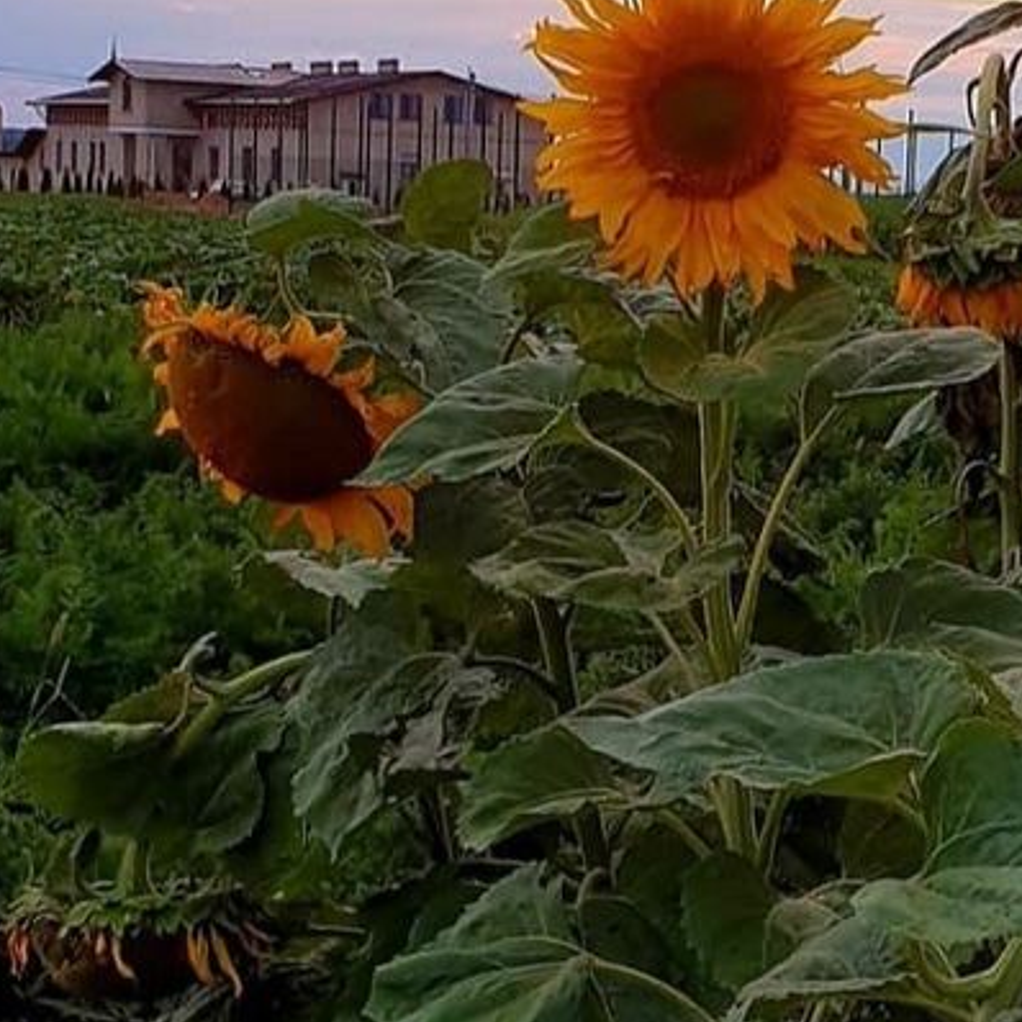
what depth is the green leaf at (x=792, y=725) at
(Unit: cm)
302 centimeters
